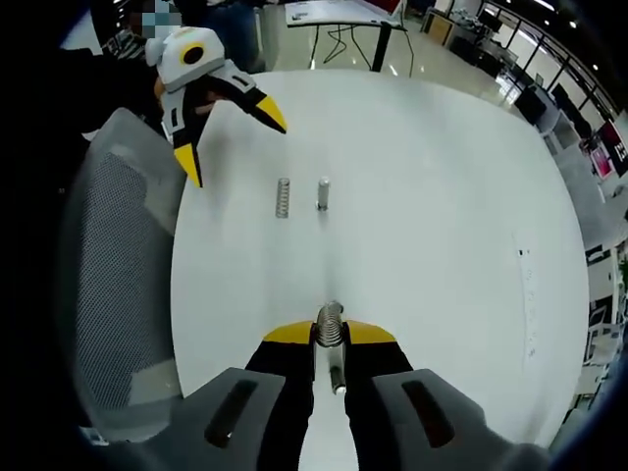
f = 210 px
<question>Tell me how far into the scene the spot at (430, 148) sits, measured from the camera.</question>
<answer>31.7 centimeters</answer>
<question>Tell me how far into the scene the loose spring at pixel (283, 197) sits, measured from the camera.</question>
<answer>26.8 centimeters</answer>
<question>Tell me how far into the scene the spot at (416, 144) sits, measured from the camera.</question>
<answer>31.8 centimeters</answer>
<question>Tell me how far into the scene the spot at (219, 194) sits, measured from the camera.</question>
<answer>27.1 centimeters</answer>
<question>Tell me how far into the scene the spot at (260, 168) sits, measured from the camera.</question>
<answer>28.7 centimeters</answer>
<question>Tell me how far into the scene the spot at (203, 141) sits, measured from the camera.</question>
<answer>30.8 centimeters</answer>
